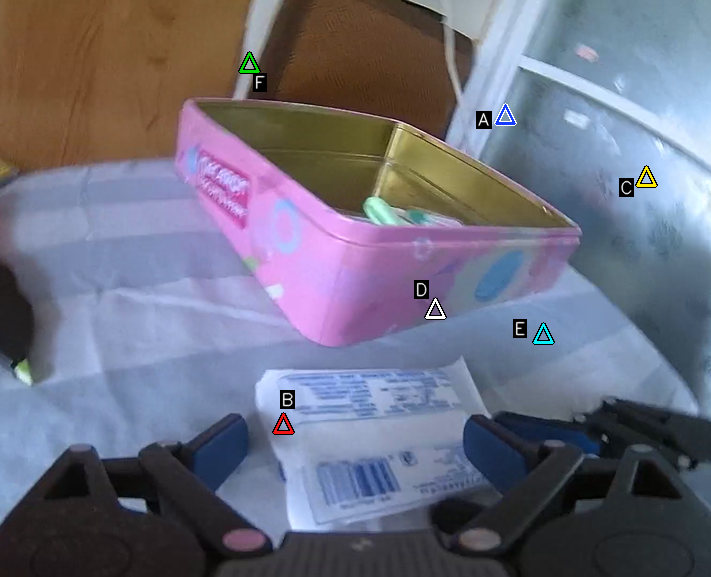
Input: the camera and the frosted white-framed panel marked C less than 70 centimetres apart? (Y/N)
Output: Y
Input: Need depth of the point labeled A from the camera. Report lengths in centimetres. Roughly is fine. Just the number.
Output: 59
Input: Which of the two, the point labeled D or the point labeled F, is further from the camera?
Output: point labeled F
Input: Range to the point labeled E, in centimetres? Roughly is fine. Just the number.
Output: 28
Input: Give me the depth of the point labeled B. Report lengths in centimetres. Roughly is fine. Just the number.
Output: 15
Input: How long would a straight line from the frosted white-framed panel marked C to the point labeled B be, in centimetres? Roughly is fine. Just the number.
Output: 56
